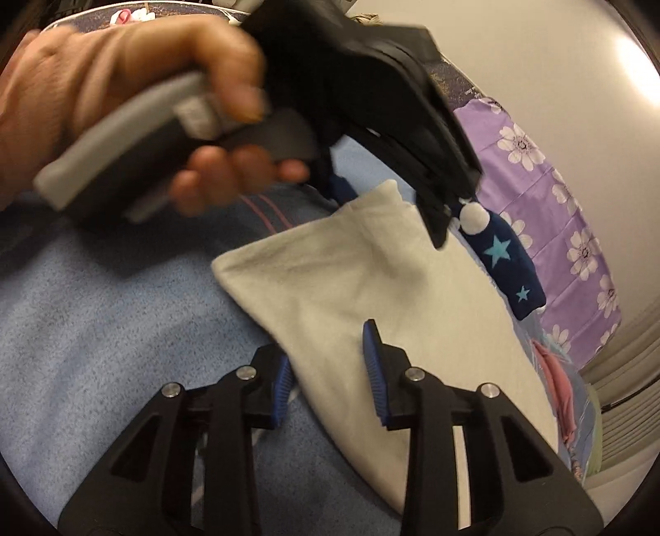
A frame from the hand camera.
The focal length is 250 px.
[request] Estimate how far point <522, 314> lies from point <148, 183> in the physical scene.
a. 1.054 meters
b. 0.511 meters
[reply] b
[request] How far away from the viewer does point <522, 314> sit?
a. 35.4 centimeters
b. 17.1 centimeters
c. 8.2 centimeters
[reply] a
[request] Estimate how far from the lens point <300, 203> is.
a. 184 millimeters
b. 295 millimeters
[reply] a
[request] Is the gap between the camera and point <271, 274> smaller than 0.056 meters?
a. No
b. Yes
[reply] a
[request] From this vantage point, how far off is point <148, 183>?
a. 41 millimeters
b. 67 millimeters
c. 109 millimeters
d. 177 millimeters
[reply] b
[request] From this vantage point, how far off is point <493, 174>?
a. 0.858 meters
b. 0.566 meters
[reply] a
